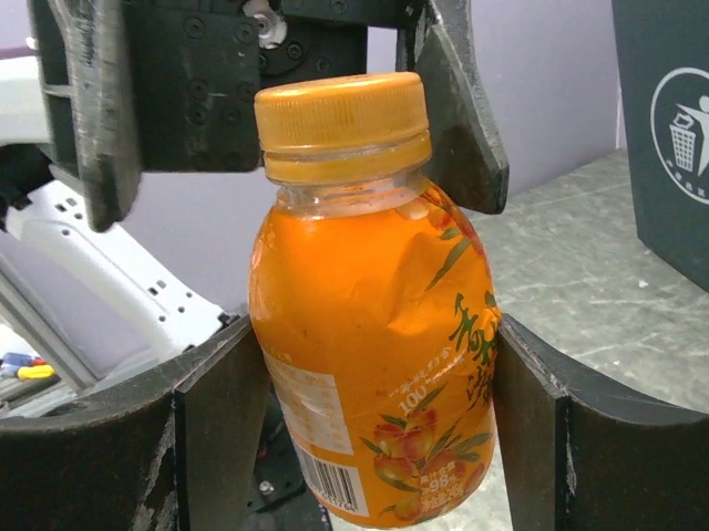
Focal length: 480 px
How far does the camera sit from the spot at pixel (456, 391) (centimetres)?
around 11.5 cm
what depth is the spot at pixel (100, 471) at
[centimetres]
around 6.5 cm
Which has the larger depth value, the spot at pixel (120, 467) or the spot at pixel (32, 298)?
the spot at pixel (32, 298)
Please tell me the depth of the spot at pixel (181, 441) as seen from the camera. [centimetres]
around 8.6 cm
